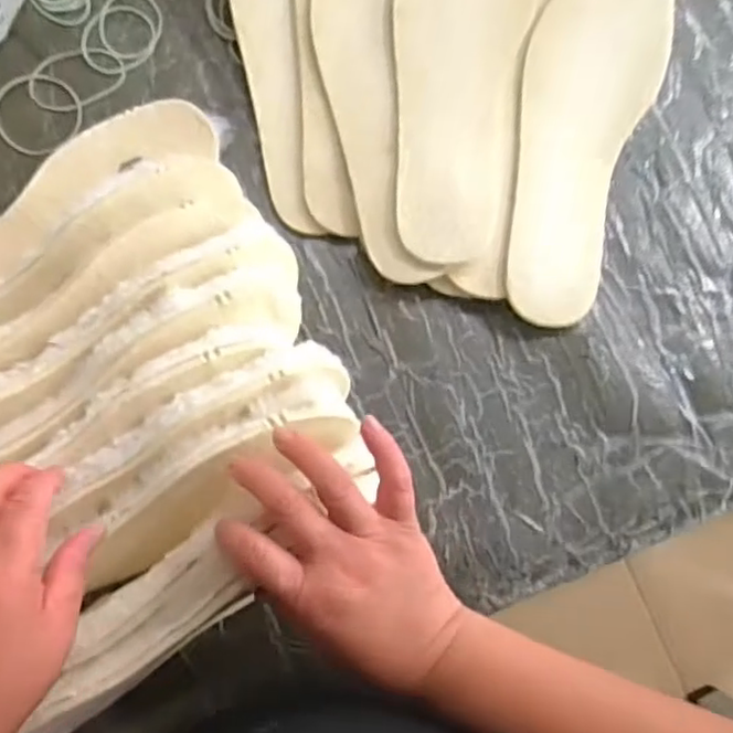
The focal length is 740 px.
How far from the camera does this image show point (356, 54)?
0.513m

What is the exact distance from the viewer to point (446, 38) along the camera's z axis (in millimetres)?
518

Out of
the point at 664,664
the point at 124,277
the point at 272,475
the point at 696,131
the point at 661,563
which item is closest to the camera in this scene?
the point at 272,475

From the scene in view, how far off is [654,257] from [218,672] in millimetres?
405

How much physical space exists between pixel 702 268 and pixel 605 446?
5.57 inches

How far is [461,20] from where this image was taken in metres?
0.520

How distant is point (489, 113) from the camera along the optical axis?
1.709 feet

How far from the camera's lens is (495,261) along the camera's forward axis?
50.5cm

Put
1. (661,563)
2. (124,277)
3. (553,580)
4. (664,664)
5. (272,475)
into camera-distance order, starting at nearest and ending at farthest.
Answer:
1. (272,475)
2. (124,277)
3. (553,580)
4. (664,664)
5. (661,563)

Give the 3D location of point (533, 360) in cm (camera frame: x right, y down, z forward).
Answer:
(11.1, -0.3, 52.1)

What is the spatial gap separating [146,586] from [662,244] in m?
0.411

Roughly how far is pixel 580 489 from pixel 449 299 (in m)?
0.154

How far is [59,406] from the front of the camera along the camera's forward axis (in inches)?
16.48

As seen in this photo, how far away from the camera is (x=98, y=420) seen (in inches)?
15.84

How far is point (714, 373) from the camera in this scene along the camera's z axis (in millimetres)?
529

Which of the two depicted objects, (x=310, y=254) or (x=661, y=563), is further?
(x=661, y=563)

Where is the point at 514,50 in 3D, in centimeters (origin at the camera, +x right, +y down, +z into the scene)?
(9.7, -21.2, 52.7)

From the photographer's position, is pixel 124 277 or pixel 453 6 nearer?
pixel 124 277

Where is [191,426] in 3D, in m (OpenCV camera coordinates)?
(-0.100, 0.034, 0.406)

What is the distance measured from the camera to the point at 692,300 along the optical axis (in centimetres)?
53.7

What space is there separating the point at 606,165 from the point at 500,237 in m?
0.098

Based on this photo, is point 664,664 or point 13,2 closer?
point 13,2

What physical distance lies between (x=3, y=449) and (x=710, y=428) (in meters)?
0.454
